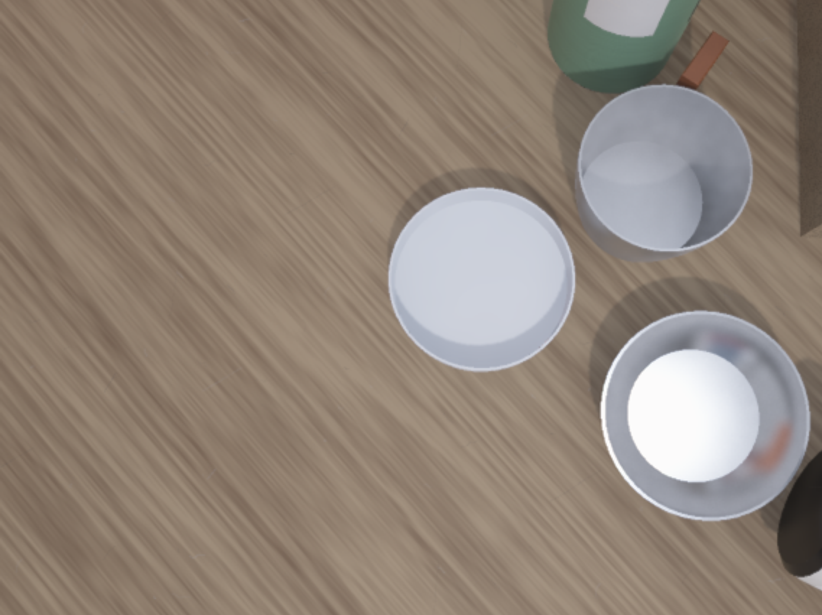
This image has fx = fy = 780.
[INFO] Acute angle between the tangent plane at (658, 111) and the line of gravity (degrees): 7
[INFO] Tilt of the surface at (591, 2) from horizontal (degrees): 90
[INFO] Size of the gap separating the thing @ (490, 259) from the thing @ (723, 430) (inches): 1.3
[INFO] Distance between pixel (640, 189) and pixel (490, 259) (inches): 3.7
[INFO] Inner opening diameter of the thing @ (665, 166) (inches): 3.3
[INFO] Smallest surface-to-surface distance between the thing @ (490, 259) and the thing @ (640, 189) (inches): 0.5
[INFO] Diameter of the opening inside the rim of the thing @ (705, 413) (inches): 4.1
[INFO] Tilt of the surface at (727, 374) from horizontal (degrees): 0
